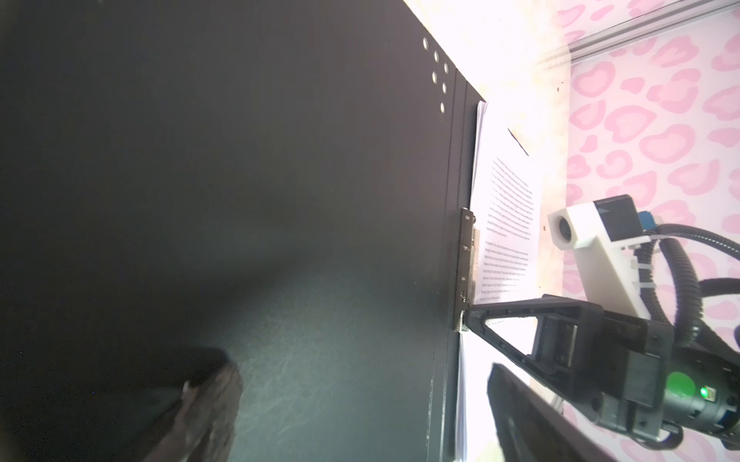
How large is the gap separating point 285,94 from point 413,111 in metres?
0.088

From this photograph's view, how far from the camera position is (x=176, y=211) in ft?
0.265

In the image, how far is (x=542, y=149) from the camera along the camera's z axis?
39.2 cm

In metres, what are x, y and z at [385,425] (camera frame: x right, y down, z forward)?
(0.015, 0.109, 0.155)

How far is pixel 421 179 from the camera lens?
17.1cm

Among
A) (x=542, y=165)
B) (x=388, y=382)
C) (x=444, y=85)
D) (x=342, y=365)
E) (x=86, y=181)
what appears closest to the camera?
(x=86, y=181)

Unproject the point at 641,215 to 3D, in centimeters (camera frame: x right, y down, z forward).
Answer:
(23.1, -1.2, 21.3)

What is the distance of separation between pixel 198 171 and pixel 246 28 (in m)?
0.052

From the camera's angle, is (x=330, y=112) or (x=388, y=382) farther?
(x=388, y=382)

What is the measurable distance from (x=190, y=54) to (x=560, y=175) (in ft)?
1.947

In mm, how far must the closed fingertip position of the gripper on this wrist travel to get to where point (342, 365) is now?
39

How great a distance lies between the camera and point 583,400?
169mm

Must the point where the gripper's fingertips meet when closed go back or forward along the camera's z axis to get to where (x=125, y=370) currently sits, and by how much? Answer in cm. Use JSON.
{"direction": "back", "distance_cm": 2.0}

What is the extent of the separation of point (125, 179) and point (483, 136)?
24.6 centimetres

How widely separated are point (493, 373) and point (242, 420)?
94 mm

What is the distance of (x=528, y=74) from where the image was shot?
0.329 meters

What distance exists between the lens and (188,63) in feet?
0.269

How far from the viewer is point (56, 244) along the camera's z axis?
0.210 feet

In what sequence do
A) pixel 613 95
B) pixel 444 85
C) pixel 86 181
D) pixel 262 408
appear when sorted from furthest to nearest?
pixel 613 95
pixel 444 85
pixel 262 408
pixel 86 181

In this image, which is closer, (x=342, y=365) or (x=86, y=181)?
(x=86, y=181)

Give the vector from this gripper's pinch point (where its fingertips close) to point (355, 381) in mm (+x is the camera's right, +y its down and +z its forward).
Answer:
(-2, 23, 43)

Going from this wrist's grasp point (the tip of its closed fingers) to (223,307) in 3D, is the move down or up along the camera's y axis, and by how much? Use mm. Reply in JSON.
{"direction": "up", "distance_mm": 26}

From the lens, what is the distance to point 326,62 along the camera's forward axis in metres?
0.117

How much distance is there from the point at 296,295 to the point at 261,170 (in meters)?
0.050

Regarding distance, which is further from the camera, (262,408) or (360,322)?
(360,322)

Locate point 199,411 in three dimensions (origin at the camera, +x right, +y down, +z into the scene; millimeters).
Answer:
(-44, 47, 71)

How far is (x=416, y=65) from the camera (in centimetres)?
16.3
